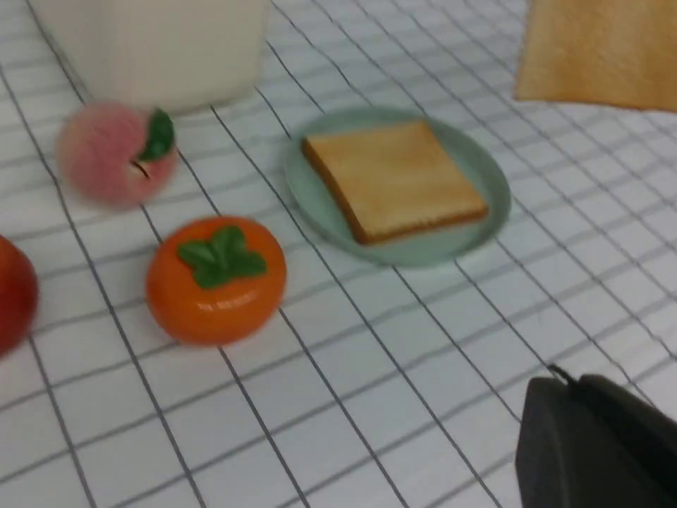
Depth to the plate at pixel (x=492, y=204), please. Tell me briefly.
It's roughly 531 mm from the lens.

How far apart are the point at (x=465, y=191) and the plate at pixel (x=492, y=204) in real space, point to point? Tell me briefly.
Estimated: 33 mm.

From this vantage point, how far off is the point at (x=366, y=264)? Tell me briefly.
It's roughly 471 mm from the lens.

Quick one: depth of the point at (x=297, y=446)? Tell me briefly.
I'd say 363 mm.

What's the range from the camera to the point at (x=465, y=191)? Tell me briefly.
Roughly 513 mm from the viewpoint.

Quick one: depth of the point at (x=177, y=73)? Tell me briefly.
Somewhere near 474 mm.

